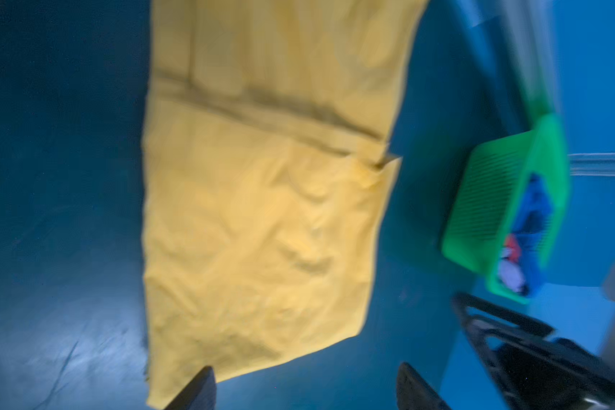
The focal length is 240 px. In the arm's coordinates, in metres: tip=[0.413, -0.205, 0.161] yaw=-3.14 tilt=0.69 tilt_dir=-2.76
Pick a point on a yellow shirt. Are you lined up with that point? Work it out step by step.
Yellow shirt: at (264, 221)
Going straight down, the gripper lands at: (209, 260)
Offset right in the image ≈ 0.043 m
Offset up in the image ≈ 0.024 m
Image right, in the arm's axes = (cos(yaw), sin(yaw)) = (cos(-3.14), sin(-3.14)) = (-1.000, -0.002)
Image up, in the arm's axes = (-sin(yaw), cos(yaw)) = (0.002, -1.000)
Move = offset right × image right + offset up × image up = 0.043 × (-1.000, -0.002) + 0.024 × (0.002, -1.000) = (-0.043, -0.024) m
New position = tip + move = (0.413, -0.205) + (-0.043, -0.024) = (0.370, -0.229) m
Length of the move = √((-0.043)² + (-0.024)²) = 0.049 m
Lined up (within 0.02 m)? 0.049 ≥ 0.02, so no
